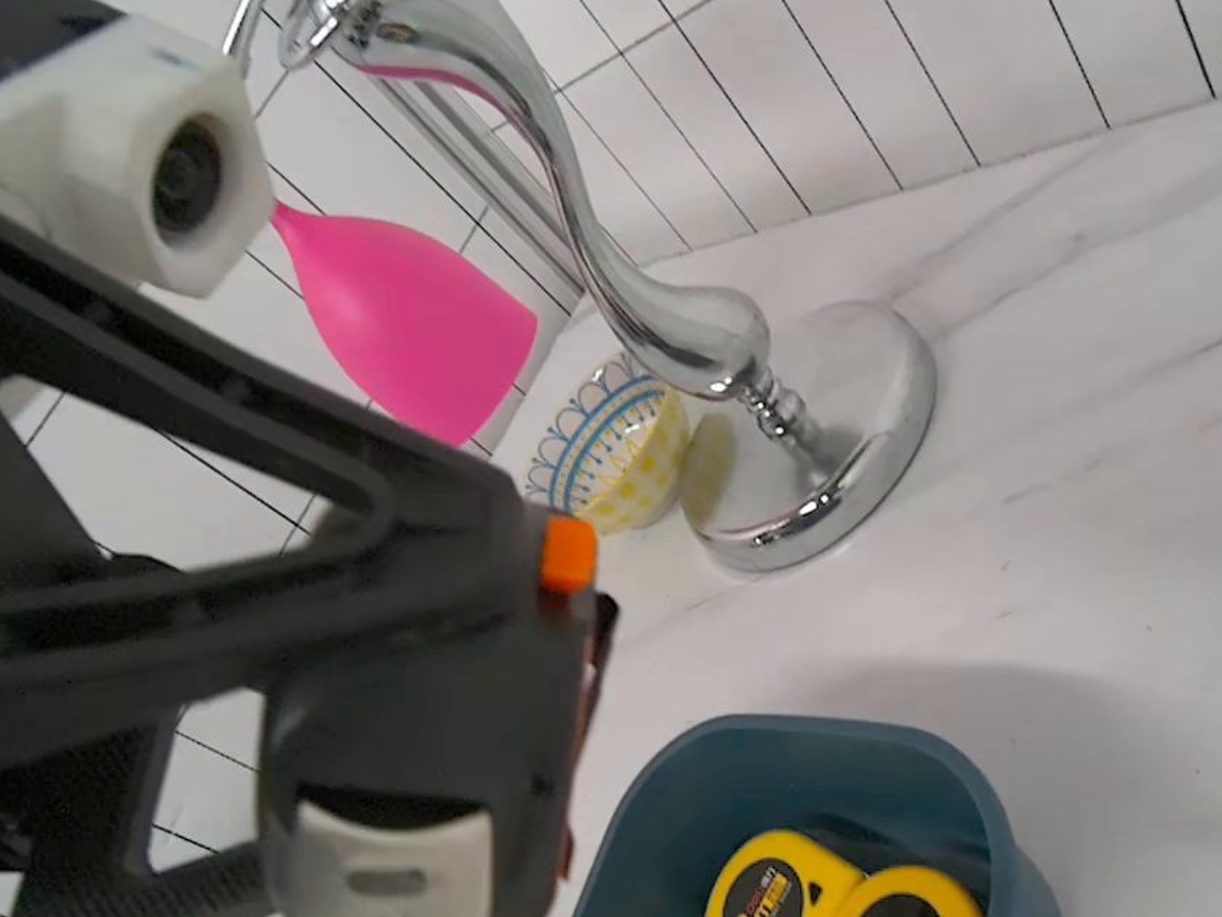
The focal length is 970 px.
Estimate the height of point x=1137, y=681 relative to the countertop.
0.000 metres
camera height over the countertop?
0.293 metres
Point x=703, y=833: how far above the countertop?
0.035 metres
